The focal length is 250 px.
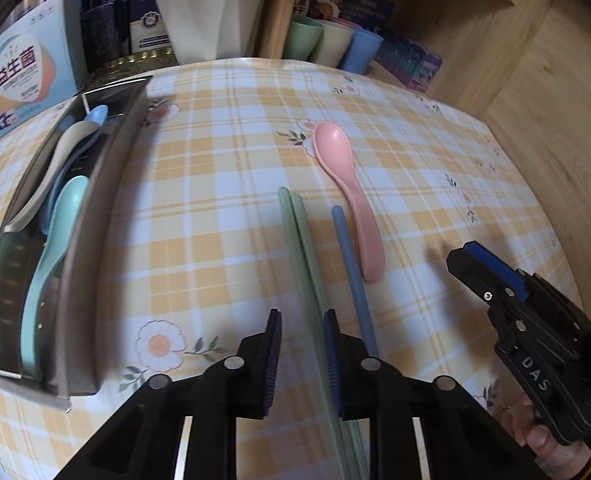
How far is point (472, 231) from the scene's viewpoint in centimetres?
21.6

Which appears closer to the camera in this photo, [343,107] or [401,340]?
[401,340]

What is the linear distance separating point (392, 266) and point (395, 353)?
64 millimetres

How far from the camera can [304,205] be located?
18.5 cm

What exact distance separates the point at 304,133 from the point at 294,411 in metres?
0.234

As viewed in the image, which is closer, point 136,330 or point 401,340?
point 136,330

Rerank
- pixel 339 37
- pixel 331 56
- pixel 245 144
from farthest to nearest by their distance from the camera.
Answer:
pixel 331 56
pixel 339 37
pixel 245 144

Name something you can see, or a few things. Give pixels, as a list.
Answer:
- grey metal utensil tray [79,241]

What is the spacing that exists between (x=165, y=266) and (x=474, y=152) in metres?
0.475

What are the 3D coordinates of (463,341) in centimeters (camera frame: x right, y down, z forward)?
(13.2, 7.8, 15.3)

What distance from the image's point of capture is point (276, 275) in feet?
0.501

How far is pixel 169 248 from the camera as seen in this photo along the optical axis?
0.147 m

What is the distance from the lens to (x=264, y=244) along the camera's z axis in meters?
0.162

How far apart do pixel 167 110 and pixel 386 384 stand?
29.6 centimetres

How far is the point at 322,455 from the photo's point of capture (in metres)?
0.101

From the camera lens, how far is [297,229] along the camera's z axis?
17.2 cm

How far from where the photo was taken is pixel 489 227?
9.10 inches

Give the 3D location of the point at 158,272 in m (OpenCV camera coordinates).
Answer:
(-0.084, 0.019, 0.138)
